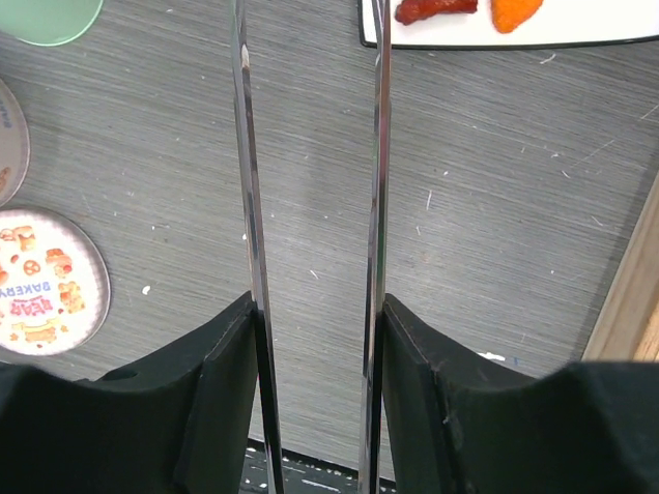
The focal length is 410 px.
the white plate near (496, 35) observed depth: 29.4 cm.
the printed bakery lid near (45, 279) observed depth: 34.5 cm.
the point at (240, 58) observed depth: 31.6 cm.
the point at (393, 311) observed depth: 12.0 cm.
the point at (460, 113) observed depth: 32.1 cm.
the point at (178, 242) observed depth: 35.0 cm.
